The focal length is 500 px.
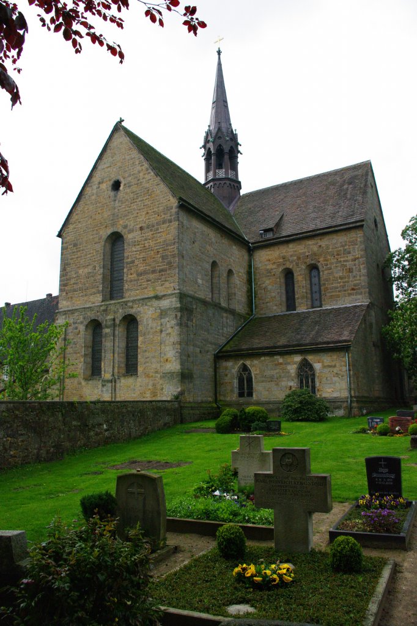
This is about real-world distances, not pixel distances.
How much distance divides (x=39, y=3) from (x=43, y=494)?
1059 centimetres

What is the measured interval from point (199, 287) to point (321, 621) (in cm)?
2300

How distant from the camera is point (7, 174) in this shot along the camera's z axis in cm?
493

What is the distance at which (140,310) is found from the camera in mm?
26766

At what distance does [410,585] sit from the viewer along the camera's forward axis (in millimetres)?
6426

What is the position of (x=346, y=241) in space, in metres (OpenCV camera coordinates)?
(8.42, -4.33, 30.47)

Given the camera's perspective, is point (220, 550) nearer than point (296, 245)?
Yes

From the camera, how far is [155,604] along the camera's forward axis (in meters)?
4.55

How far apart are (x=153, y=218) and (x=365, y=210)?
42.9 ft

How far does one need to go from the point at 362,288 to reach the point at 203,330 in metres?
9.69

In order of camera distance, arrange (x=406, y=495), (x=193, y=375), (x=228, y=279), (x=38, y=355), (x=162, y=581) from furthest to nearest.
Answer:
(x=228, y=279), (x=193, y=375), (x=38, y=355), (x=406, y=495), (x=162, y=581)

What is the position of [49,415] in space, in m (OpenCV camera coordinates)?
(-5.34, 3.43, 16.80)

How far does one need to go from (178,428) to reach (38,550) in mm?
18704

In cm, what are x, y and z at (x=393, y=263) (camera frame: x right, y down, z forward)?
(1239, -330, 3356)

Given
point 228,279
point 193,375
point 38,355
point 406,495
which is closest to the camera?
point 406,495

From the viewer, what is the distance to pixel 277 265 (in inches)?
1304

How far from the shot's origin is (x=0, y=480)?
13.8m

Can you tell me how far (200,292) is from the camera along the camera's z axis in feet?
91.1

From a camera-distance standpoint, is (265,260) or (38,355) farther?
(265,260)

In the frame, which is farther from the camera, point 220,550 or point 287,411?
point 287,411

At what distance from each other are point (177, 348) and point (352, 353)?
8.71 metres

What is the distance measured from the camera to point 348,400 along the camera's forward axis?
79.8 ft

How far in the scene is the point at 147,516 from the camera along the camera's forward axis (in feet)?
26.9
